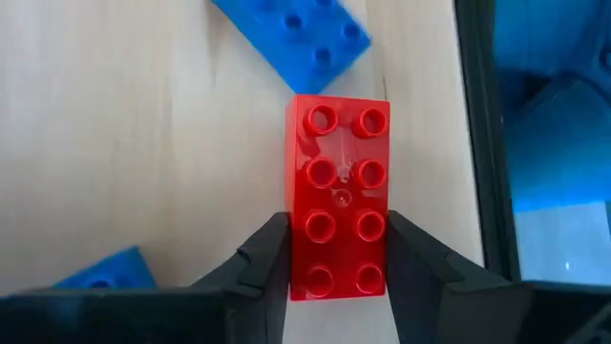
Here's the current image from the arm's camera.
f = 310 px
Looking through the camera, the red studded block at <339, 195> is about 9.7 centimetres away.
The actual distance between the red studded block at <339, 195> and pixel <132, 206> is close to 7.1 centimetres.
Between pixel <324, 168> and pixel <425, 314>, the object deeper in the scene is pixel <324, 168>.
